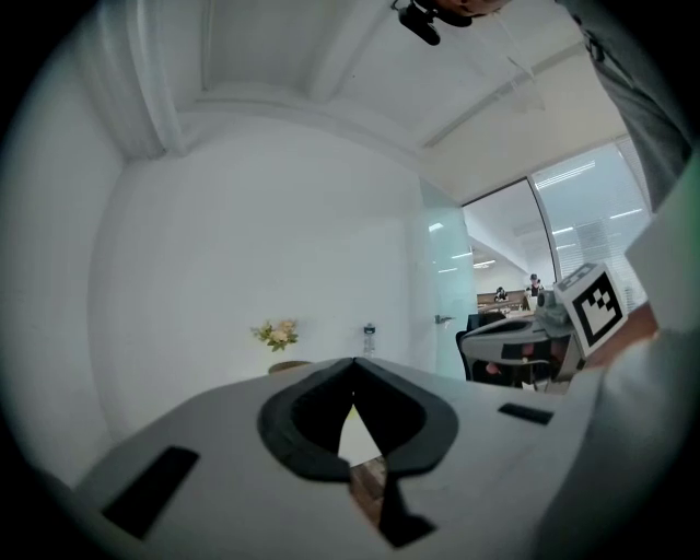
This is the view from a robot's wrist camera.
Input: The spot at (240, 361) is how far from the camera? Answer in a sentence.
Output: In camera coordinates, the spot at (240, 361) has a depth of 68.0 centimetres.
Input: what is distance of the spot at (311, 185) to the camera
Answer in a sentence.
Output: The range from the camera to the spot at (311, 185) is 96.7 centimetres.
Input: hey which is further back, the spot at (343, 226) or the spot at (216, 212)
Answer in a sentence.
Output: Between the spot at (343, 226) and the spot at (216, 212), the one lying at greater depth is the spot at (343, 226).
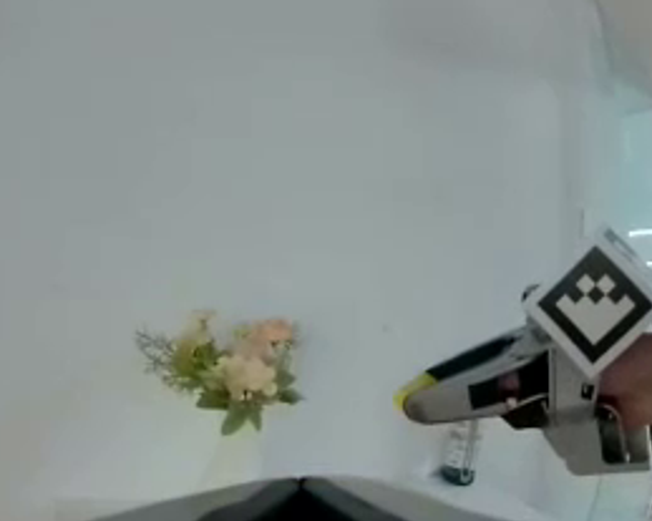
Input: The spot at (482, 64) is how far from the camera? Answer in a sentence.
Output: In camera coordinates, the spot at (482, 64) has a depth of 87.7 centimetres.
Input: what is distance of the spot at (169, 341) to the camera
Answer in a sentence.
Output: The range from the camera to the spot at (169, 341) is 40.2 centimetres.
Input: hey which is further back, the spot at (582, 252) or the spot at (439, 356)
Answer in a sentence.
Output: Between the spot at (582, 252) and the spot at (439, 356), the one lying at greater depth is the spot at (439, 356).
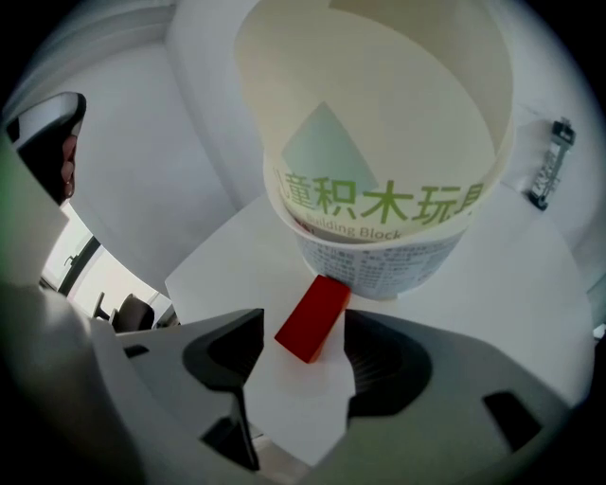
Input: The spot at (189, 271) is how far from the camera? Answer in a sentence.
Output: In camera coordinates, the spot at (189, 271) has a depth of 20.0 centimetres.
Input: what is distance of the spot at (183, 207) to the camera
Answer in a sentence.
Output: The range from the camera to the spot at (183, 207) is 94.9 centimetres.
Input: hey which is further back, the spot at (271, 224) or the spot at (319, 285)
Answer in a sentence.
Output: Between the spot at (271, 224) and the spot at (319, 285), the one lying at greater depth is the spot at (271, 224).
